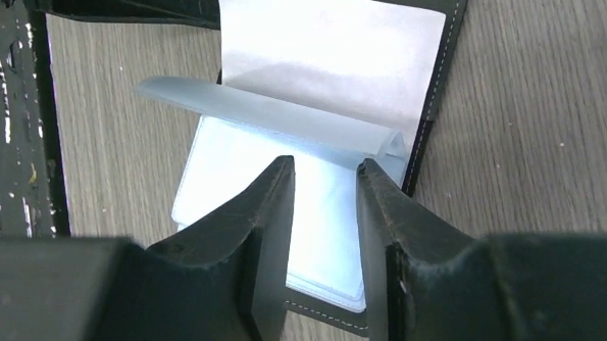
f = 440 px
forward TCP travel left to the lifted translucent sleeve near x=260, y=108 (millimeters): 38
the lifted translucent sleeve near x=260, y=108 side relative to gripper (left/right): left
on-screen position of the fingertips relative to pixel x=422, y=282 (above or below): above
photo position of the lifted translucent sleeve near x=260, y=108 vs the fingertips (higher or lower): higher
